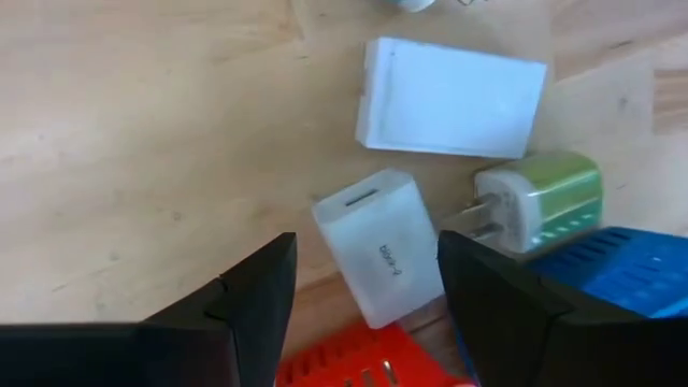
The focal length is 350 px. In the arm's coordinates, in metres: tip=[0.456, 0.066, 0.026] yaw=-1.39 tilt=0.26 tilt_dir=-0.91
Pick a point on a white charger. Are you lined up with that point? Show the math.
White charger: at (383, 258)
Spot straight below the gripper: (365, 237)
Error right in the picture ~ 0.007 m
Error up in the picture ~ -0.008 m
Picture right, in the arm's axes = (cos(yaw), sin(yaw)) = (cos(-1.39), sin(-1.39)) = (0.180, -0.984)
Picture up, in the arm's axes = (-sin(yaw), cos(yaw)) = (0.984, 0.180)
Move = error right * picture right + error up * picture up = 0.007 * (0.180, -0.984) + (-0.008) * (0.984, 0.180) = (-0.007, -0.008) m
Target = tip + move = (0.456, 0.066) + (-0.007, -0.008) = (0.449, 0.058) m
Distance to move = sqrt((-0.007)**2 + (-0.008)**2) = 0.011 m
Lined up (within 0.02 m)? 0.011 < 0.02, so yes
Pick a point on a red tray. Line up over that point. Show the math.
Red tray: at (360, 360)
Spot straight below the gripper: (365, 237)
Error right in the picture ~ 0.000 m
Error up in the picture ~ -0.052 m
Picture right, in the arm's axes = (cos(yaw), sin(yaw)) = (cos(-1.39), sin(-1.39)) = (0.180, -0.984)
Picture up, in the arm's axes = (-sin(yaw), cos(yaw)) = (0.984, 0.180)
Move = error right * picture right + error up * picture up = 0.000 * (0.180, -0.984) + (-0.052) * (0.984, 0.180) = (-0.051, -0.009) m
Target = tip + move = (0.456, 0.066) + (-0.051, -0.009) = (0.405, 0.057) m
Distance to move = sqrt((-0.051)**2 + (-0.009)**2) = 0.052 m
Lined up before the move (within 0.02 m)? 0.052 >= 0.02, so no
